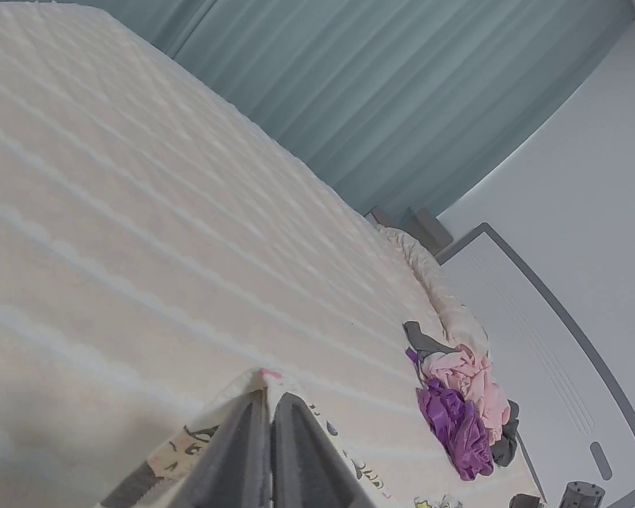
camera to the spot at (x=445, y=464) distance pls
Report lengths in cm. Format: JSON Answer: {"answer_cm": 45.9}
Can you see whether the spot at (x=365, y=397) or the spot at (x=483, y=169) is farther from the camera? Format: JSON Answer: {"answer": "spot at (x=483, y=169)"}
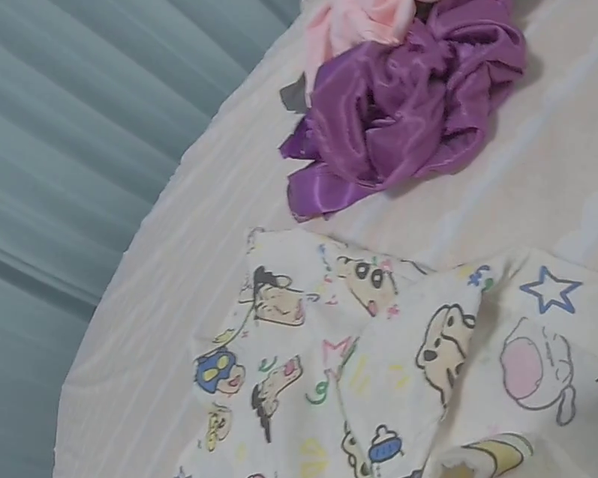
camera to the spot at (x=584, y=120) distance pls
Report lengths in cm. Format: JSON Answer: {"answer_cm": 17.5}
Can you see whether the spot at (x=446, y=204) or the spot at (x=207, y=281) is farther from the camera? Format: JSON Answer: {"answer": "spot at (x=207, y=281)"}
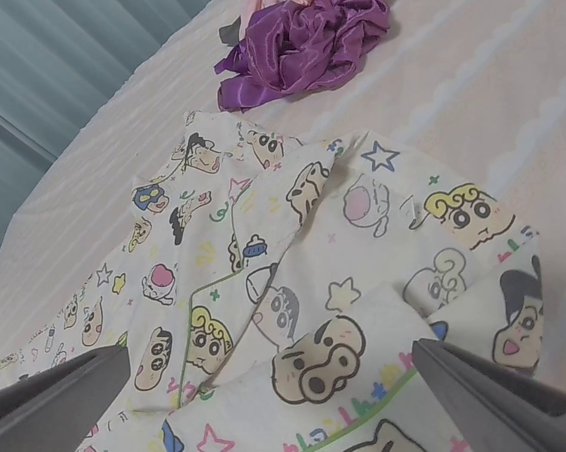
camera to the spot at (x=242, y=220) distance pls
Report lengths in cm. Format: JSON Answer: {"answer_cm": 23.8}
Can you see whether the spot at (x=216, y=10) or the spot at (x=289, y=151) is farther from the camera? Format: JSON Answer: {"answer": "spot at (x=216, y=10)"}
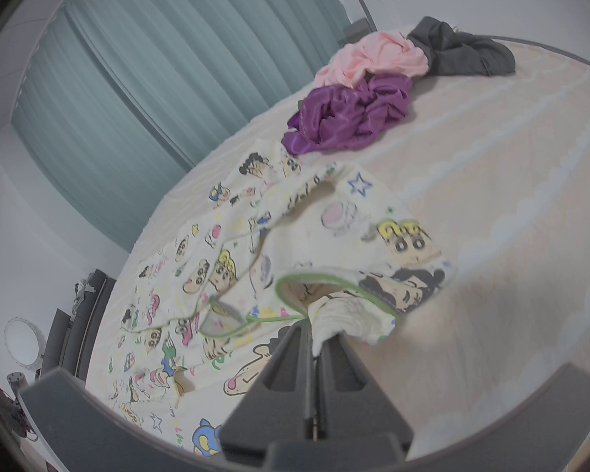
camera to the spot at (x=403, y=115) distance pls
Report lengths in cm. Format: JSON Answer: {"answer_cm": 18.8}
Can you see whether the spot at (x=219, y=313) or the spot at (x=247, y=330) is farther from the camera? Format: JSON Answer: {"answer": "spot at (x=219, y=313)"}
